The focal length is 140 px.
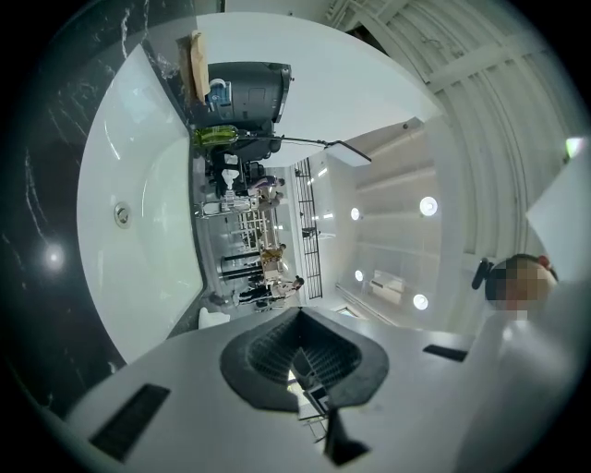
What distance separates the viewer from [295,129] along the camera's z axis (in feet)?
7.750

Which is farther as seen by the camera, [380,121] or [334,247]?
[334,247]

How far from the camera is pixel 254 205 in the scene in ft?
1.419

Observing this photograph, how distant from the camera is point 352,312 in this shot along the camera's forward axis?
5889 mm

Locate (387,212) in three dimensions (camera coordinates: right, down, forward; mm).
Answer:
(3818, -1082, 5283)

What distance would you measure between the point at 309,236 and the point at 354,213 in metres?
2.333

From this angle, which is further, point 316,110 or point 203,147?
point 316,110

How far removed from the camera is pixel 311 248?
6.771 metres

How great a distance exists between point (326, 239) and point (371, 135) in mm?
5503

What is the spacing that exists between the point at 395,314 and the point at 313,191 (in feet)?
21.972

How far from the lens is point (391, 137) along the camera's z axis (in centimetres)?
429.6

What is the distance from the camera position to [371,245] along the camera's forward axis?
615.2 cm

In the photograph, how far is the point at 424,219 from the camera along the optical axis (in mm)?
3797

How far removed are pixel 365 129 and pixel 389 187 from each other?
3.454 meters

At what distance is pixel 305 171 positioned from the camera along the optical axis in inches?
264.28

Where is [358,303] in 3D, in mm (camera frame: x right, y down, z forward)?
(2800, 3028, 5732)

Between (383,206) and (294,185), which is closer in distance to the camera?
(383,206)

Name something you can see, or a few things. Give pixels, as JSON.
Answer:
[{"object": "sink basin", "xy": [139, 222]}]
